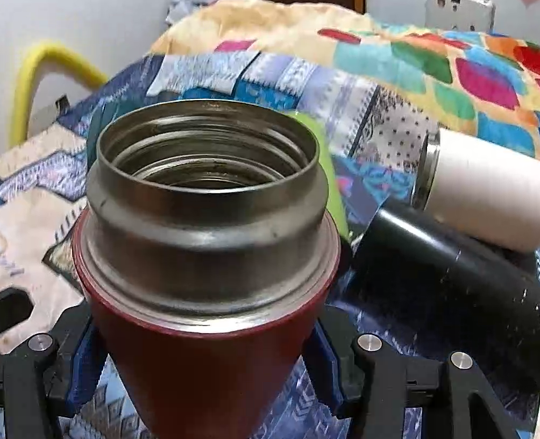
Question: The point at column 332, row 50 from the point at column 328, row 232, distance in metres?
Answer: Approximately 0.583 m

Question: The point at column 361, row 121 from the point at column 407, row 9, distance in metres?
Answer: Approximately 1.684 m

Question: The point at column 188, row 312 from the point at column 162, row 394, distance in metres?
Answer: Approximately 0.036 m

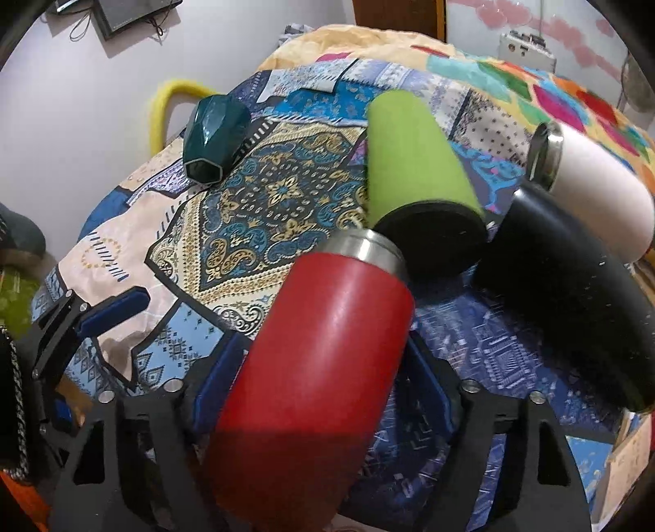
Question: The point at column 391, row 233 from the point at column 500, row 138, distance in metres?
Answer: Approximately 0.392 m

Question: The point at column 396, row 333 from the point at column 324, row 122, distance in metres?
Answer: Approximately 0.269 m

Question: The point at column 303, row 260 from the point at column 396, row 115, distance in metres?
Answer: Approximately 0.134 m

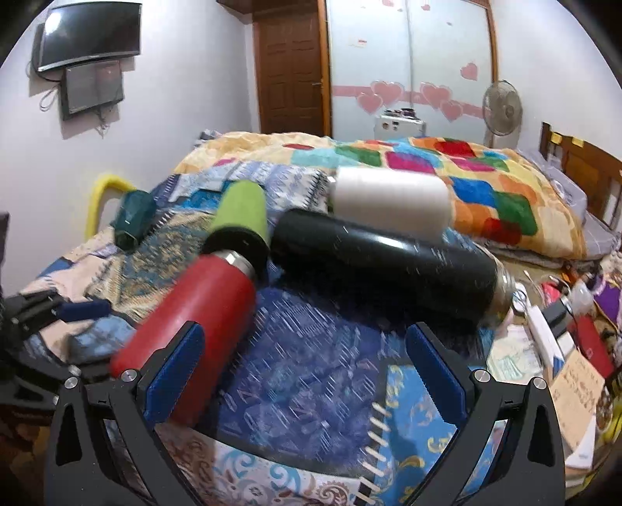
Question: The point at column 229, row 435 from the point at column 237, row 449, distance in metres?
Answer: Approximately 0.010 m

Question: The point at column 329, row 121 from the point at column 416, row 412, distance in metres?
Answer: Approximately 2.155 m

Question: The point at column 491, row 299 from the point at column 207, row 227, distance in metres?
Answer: Approximately 0.353 m

